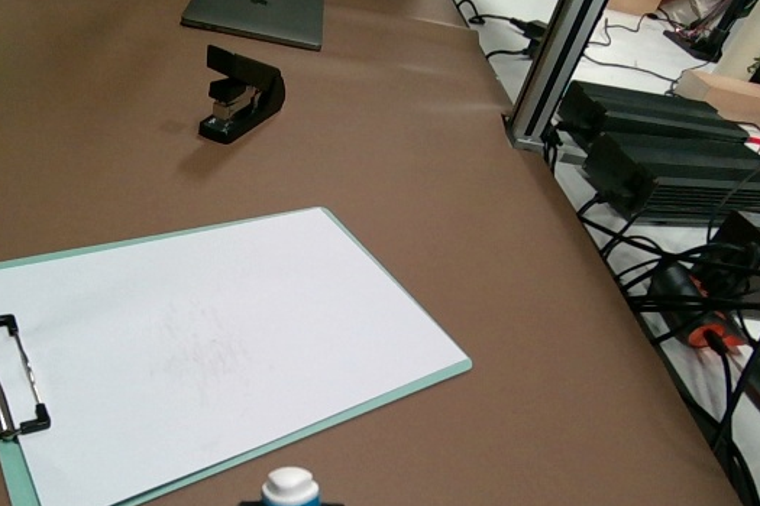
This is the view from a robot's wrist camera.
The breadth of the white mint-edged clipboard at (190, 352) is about 29.7 cm.
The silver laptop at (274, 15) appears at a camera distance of 91.4 cm.
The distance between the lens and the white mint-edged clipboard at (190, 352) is 37.4 cm.
